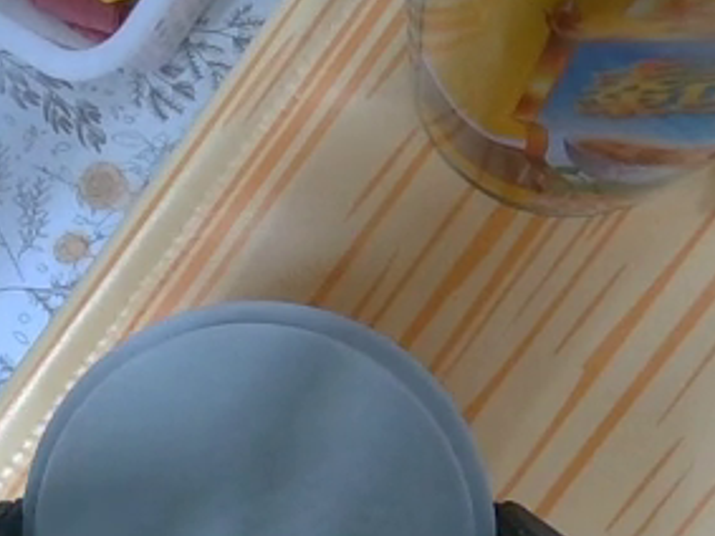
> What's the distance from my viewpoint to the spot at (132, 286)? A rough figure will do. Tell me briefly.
Looks like 0.21 m.
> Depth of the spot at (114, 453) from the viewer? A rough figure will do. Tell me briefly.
0.12 m.
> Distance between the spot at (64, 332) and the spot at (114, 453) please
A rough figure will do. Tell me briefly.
approx 0.09 m
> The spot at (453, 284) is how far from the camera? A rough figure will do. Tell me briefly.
Depth: 0.21 m.
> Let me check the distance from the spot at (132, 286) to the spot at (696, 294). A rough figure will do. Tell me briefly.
0.12 m
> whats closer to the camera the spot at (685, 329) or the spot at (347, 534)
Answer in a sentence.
The spot at (347, 534) is closer to the camera.
